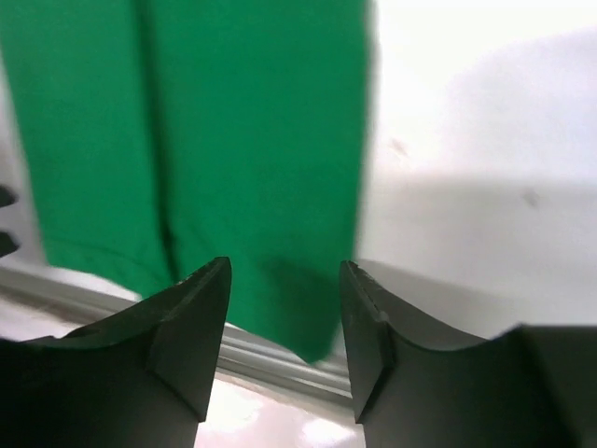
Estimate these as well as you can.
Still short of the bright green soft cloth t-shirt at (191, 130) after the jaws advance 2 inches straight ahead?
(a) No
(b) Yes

(b)

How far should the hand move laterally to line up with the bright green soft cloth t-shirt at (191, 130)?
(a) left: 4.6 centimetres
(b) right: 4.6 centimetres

(a)

